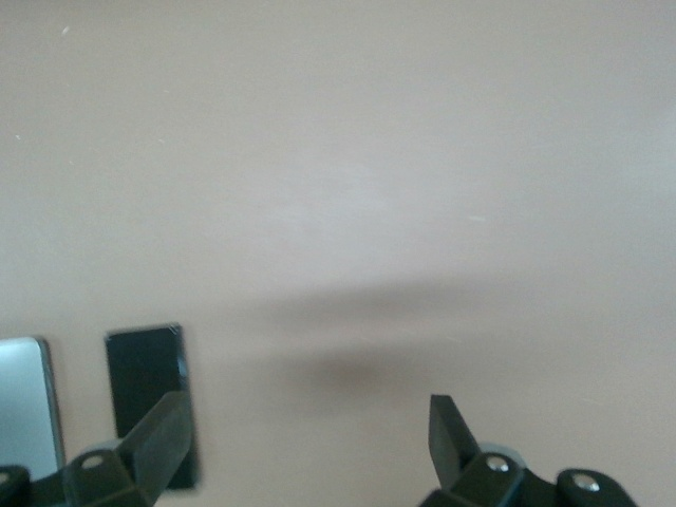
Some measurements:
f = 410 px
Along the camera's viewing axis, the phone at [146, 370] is 38.6cm out.
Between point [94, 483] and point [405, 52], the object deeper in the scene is point [405, 52].
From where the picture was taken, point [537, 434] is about 38.2cm away.
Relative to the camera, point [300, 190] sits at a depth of 38.4cm.
